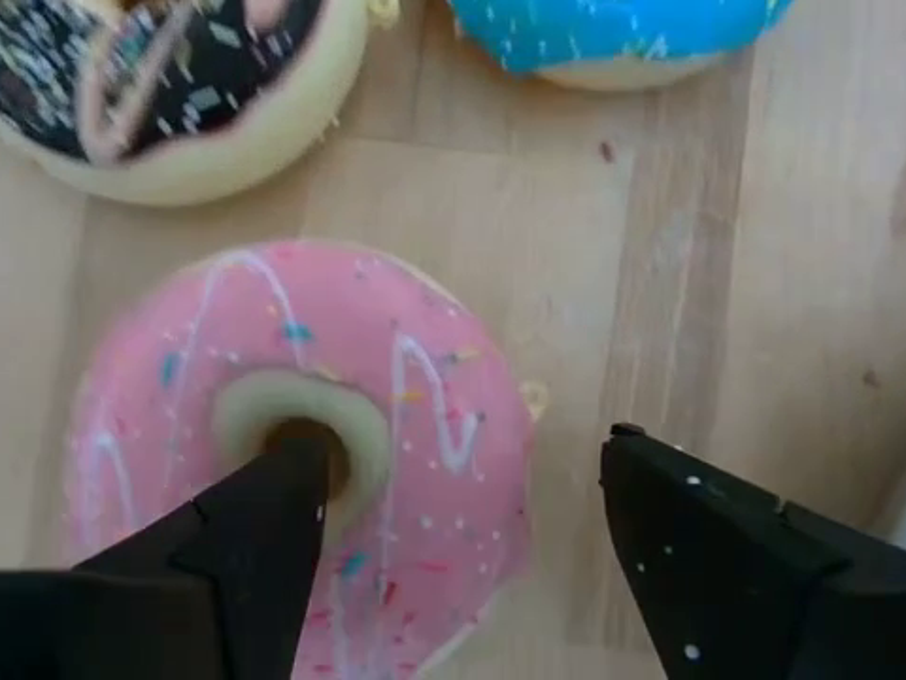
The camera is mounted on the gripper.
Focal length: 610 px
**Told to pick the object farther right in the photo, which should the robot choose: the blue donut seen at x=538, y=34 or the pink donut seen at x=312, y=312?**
the blue donut

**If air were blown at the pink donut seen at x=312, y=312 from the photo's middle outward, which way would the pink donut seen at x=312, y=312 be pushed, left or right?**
left

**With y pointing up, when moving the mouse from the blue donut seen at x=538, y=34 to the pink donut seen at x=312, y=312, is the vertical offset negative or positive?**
negative

